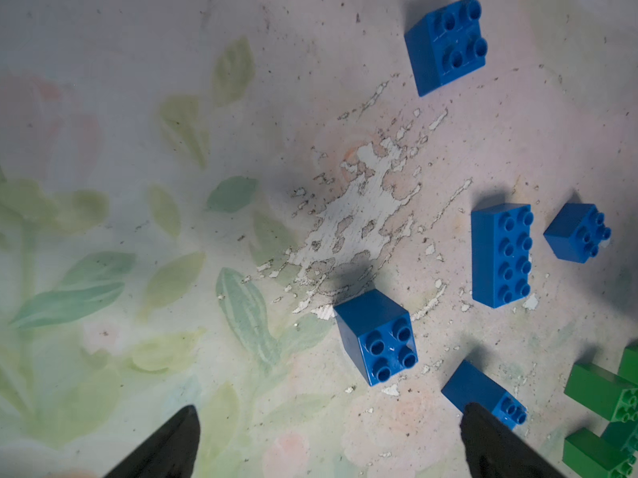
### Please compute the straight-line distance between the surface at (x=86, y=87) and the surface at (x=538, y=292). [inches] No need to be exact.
Best guess: 12in.

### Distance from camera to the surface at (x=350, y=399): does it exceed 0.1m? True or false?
true

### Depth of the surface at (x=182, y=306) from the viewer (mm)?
Around 142mm.

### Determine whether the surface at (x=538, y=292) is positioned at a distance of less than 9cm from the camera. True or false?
false

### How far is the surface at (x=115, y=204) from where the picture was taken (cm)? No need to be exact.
13cm.

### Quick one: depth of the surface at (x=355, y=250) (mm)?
About 165mm from the camera.

